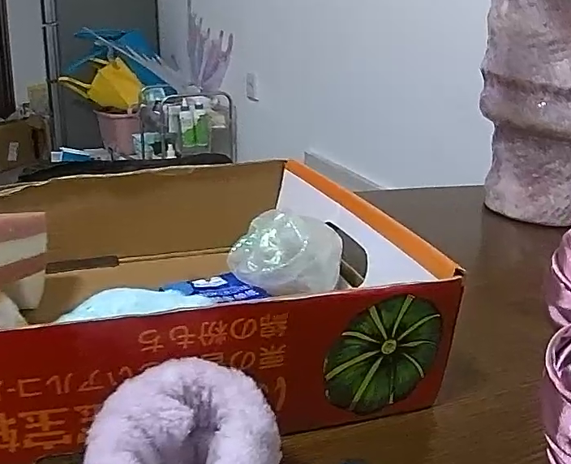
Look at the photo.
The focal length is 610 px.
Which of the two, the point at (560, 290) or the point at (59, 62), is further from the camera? The point at (59, 62)
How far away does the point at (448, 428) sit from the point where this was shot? 10.7 inches
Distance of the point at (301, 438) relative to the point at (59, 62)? 109.8 inches
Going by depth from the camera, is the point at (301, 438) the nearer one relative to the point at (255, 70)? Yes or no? Yes
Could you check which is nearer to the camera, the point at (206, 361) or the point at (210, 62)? The point at (206, 361)
